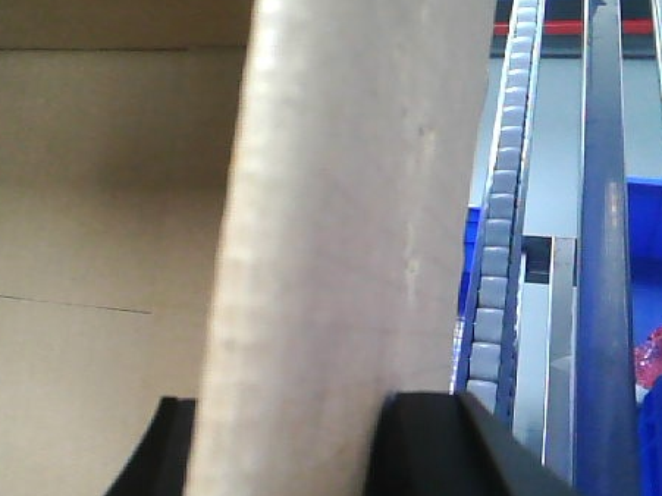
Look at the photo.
> What distance separates the spot at pixel [432, 81] from the spot at pixel [260, 69]? Measure in cm. Return JSON.
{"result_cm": 6.2}
> What distance separates the spot at pixel [85, 101] from the spot at pixel [367, 295]? Measure in cm. Return JSON.
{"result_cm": 31.8}
> What distance separates the spot at pixel [482, 391] from the spot at pixel [69, 25]? Measure in cm. Return JSON.
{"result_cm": 39.2}
> how far away is the spot at pixel [614, 173] from the camera in this shot
Measure in cm. Return JSON.
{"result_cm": 61.3}
> Guess how far the spot at pixel [260, 69] is from the lens. Measure in cm. Return JSON.
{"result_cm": 7.2}
> Is it more than 20 cm from the camera to the spot at pixel [85, 101]? Return JSON.
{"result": true}
> What's the distance from my viewpoint to the spot at pixel [69, 25]? Measure in cm. Return JSON.
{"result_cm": 34.2}
> checking depth order, the spot at pixel [367, 295] or the spot at pixel [432, 81] nearer the camera? Return JSON.
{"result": "spot at pixel [367, 295]"}
